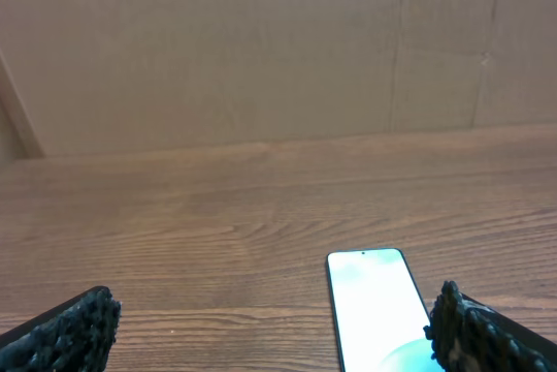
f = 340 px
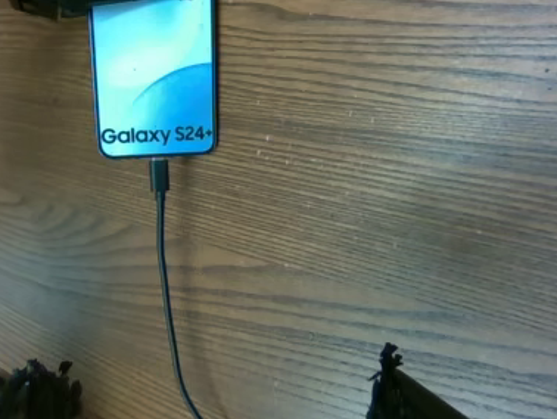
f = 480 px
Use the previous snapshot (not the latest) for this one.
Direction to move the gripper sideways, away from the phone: left.
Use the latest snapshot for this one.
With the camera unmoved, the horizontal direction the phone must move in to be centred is right.
